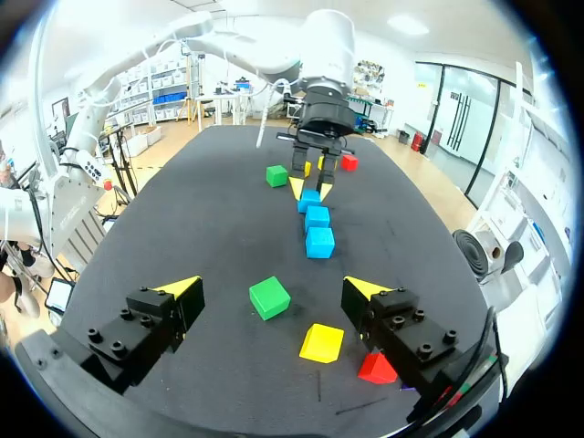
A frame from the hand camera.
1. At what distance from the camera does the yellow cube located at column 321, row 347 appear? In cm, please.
Roughly 13.1 centimeters from the viewpoint.
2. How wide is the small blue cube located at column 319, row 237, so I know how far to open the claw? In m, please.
Looks like 0.035 meters.
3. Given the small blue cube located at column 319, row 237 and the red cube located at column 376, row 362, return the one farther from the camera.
The small blue cube is further away.
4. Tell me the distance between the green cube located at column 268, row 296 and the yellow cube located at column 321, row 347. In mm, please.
It comes to 70 millimeters.
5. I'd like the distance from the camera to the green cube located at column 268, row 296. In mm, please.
Roughly 170 millimeters.
